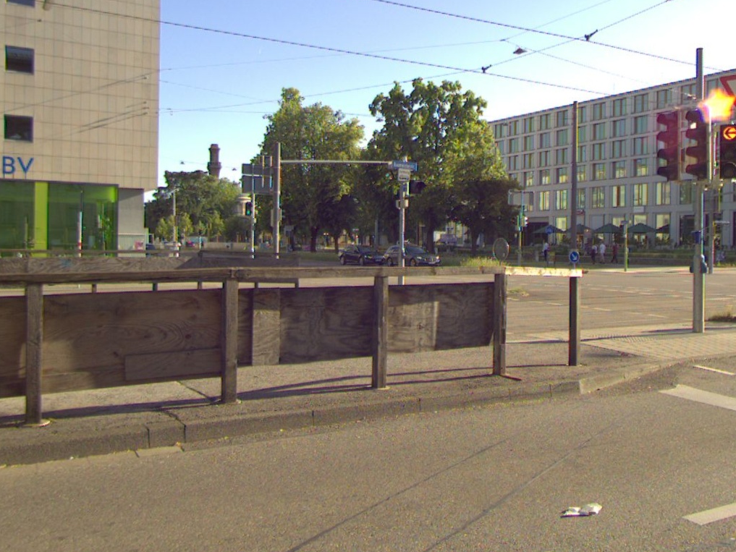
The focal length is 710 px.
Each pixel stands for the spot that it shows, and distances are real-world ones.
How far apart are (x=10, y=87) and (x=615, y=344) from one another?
34708 mm

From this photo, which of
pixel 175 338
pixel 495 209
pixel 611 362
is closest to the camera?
pixel 175 338

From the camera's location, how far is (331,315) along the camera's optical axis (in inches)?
250

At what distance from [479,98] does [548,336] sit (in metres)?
59.4

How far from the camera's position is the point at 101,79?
3740cm

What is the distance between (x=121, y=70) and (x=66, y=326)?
119 ft

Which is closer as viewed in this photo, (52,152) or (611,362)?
(611,362)

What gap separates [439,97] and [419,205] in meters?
9.91

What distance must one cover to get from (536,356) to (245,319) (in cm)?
389

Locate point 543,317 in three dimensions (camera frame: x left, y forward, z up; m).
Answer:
(-3.28, 13.33, -0.74)

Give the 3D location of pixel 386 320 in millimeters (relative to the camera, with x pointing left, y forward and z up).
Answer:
(-175, 6642, -388)

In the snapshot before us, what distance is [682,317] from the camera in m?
13.0

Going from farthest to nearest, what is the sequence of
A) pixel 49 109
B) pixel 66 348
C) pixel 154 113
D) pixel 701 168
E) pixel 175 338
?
pixel 154 113
pixel 49 109
pixel 701 168
pixel 175 338
pixel 66 348

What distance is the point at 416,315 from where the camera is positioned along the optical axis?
268 inches

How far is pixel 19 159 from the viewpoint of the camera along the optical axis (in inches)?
1404

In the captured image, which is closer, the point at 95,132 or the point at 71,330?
the point at 71,330

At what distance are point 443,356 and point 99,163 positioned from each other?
111ft

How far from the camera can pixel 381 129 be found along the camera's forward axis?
71.2 metres

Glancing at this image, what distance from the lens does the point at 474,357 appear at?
812cm

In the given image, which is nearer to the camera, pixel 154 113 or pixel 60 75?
pixel 60 75

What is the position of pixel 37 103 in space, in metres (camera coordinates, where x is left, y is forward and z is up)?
(16.75, 35.96, 8.46)

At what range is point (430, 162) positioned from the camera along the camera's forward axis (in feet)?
200

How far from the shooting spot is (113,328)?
17.8 feet
